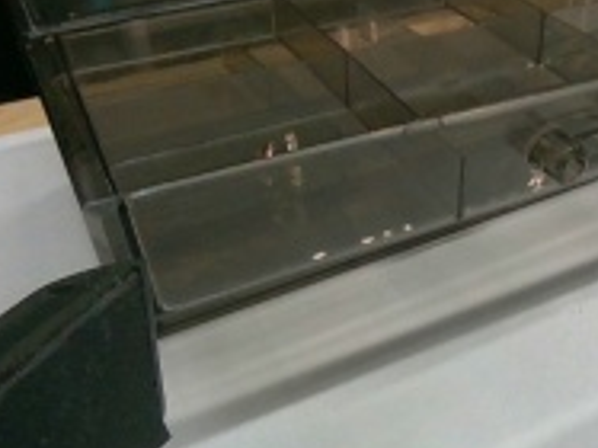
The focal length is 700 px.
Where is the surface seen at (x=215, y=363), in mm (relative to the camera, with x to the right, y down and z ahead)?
(-26, 46, 237)

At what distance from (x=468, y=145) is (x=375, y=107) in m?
0.053

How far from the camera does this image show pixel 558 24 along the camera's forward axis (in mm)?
225

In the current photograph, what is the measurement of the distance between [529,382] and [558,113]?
0.092 metres

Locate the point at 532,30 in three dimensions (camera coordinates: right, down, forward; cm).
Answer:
(8.0, -6.7, 23.1)

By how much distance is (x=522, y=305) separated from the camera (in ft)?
0.780

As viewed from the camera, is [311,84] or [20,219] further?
[20,219]

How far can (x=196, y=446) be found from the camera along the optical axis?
0.686 ft

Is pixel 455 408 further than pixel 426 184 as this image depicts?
Yes

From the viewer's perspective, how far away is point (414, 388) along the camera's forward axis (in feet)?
0.701

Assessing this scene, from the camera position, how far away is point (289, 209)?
0.147 meters

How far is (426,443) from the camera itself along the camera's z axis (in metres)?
0.196

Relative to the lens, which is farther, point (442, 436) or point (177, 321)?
point (177, 321)

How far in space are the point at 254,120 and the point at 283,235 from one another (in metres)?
0.075

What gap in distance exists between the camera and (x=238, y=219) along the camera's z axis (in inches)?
5.66

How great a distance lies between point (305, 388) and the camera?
22.1cm

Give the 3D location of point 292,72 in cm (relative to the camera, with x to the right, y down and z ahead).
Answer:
(-0.1, -4.7, 22.2)

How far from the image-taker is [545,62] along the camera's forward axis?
0.752 ft

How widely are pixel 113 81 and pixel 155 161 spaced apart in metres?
0.025

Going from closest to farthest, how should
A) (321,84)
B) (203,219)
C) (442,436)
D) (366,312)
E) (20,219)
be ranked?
(203,219) → (442,436) → (321,84) → (366,312) → (20,219)

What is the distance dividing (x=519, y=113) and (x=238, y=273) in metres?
0.072

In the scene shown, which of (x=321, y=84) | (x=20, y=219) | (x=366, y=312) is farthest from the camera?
(x=20, y=219)
